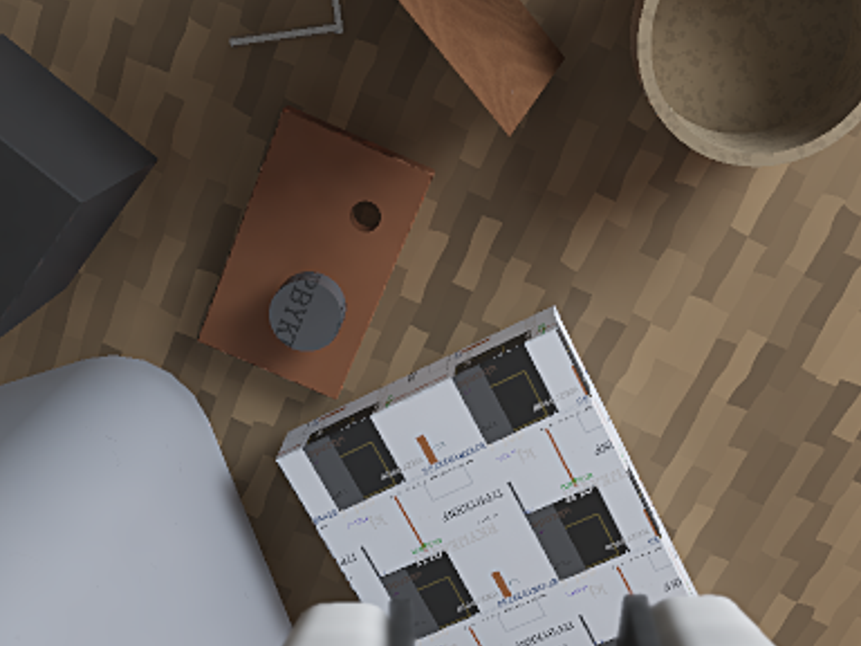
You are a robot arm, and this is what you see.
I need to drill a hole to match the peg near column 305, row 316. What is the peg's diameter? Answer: around 2.7cm
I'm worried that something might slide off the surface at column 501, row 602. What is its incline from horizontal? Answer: around 0°
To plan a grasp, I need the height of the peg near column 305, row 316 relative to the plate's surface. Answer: around 1.3cm
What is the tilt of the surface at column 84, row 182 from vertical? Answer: around 0°
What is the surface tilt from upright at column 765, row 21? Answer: around 90°
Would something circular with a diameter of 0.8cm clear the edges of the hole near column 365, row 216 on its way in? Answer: yes
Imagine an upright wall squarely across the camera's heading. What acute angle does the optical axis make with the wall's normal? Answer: around 73°
